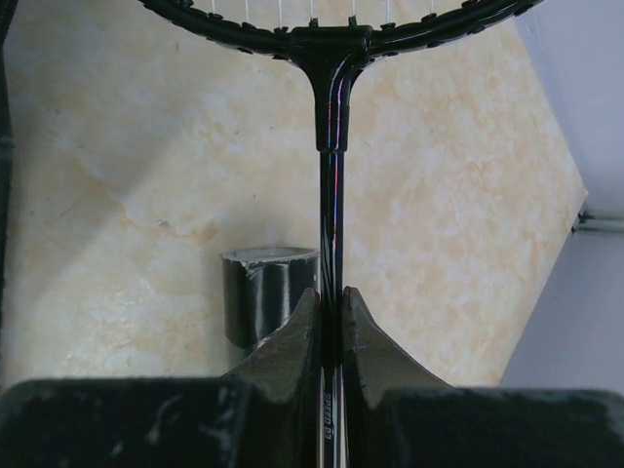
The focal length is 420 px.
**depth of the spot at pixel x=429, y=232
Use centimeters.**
about 43.4 cm

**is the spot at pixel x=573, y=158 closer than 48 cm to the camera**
nope

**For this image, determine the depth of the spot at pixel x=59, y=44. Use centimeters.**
about 25.4 cm

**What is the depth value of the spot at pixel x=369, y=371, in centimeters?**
about 7.6 cm

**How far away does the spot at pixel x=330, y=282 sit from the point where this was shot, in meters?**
about 0.126 m

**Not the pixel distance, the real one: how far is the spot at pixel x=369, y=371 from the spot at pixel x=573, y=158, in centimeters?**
about 66.9 cm

